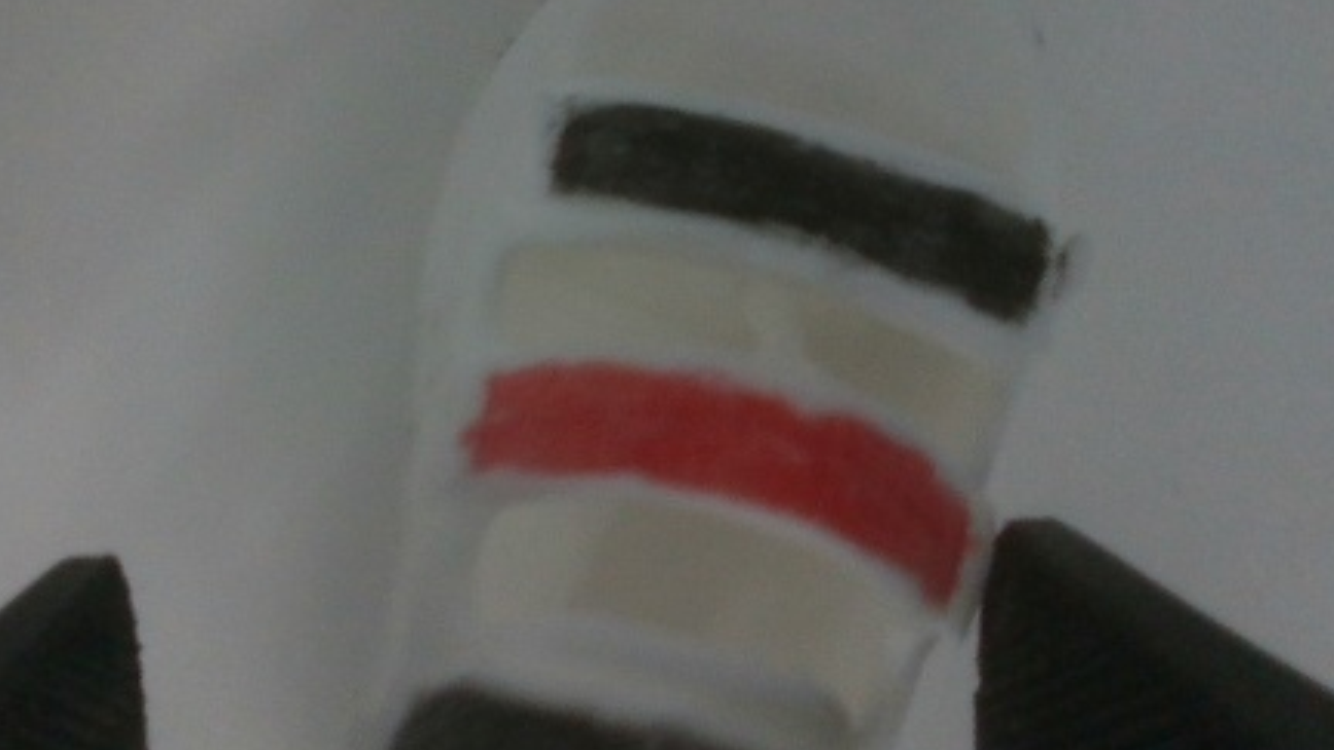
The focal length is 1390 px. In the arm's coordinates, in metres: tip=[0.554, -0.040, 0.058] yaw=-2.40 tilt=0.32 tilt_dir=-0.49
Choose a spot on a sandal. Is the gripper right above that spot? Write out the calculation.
Sandal: pixel (751, 393)
Going straight down, the gripper lands at: (578, 639)
Error right in the picture ~ 0.014 m
Error up in the picture ~ 0.024 m
Picture right, in the arm's axes = (cos(yaw), sin(yaw)) = (cos(-2.40), sin(-2.40)) = (-0.737, -0.675)
Picture up, in the arm's axes = (-sin(yaw), cos(yaw)) = (0.675, -0.737)
Move = error right * picture right + error up * picture up = 0.014 * (-0.737, -0.675) + 0.024 * (0.675, -0.737) = (0.006, -0.027) m
Goal = tip + move = (0.554, -0.040) + (0.006, -0.027) = (0.560, -0.067) m
Distance to move = sqrt(0.006**2 + (-0.027)**2) = 0.028 m
Lined up (within 0.02 m)? 0.028 >= 0.02, so no
